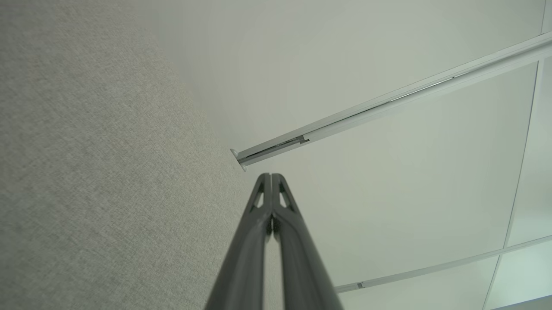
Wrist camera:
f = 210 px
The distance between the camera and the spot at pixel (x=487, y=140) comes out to 74.1 cm.
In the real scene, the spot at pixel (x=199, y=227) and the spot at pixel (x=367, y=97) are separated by 64.7 cm, point to point.
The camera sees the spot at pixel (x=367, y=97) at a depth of 67.4 cm.
